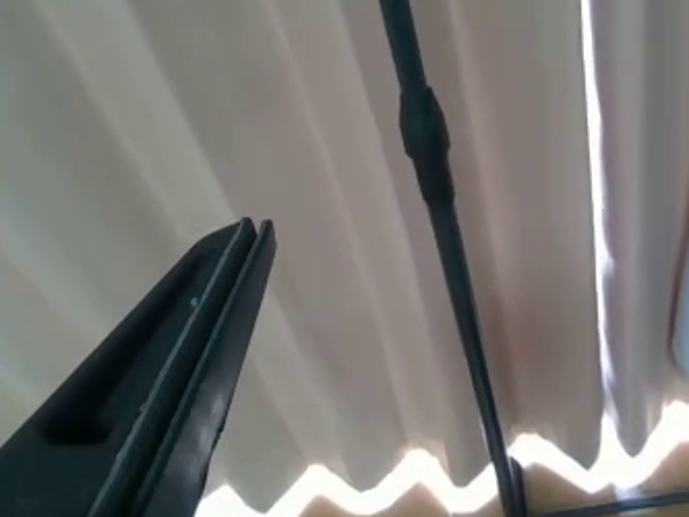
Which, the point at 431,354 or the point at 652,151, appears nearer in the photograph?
the point at 652,151

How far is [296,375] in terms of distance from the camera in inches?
35.11

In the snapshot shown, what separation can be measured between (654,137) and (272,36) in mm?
344

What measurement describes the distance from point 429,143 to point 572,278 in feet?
1.523

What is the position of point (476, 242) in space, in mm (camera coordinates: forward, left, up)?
(740, -147, 18)

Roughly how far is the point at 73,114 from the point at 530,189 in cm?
42.6

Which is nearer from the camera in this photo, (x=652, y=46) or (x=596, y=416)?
(x=652, y=46)

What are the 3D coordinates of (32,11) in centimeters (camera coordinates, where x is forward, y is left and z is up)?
(58.0, 24.0, 19.4)

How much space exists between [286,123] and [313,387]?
1.337 ft

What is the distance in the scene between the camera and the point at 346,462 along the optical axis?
104.3 cm

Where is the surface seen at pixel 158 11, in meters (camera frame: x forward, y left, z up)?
(0.574, 0.145, 0.197)

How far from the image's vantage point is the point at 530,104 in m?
0.595

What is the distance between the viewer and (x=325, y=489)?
1.101 m

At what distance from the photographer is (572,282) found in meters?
0.751

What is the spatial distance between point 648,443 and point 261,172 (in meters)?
0.748

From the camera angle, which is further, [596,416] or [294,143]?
[596,416]

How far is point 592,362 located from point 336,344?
329 mm

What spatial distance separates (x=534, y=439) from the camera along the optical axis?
987 millimetres

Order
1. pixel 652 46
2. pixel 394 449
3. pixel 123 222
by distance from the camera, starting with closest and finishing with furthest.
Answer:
pixel 652 46
pixel 123 222
pixel 394 449

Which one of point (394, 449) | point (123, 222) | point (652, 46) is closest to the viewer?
point (652, 46)

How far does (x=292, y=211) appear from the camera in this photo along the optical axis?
706 mm

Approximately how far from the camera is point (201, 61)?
601 mm

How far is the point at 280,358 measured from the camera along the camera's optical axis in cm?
86.8
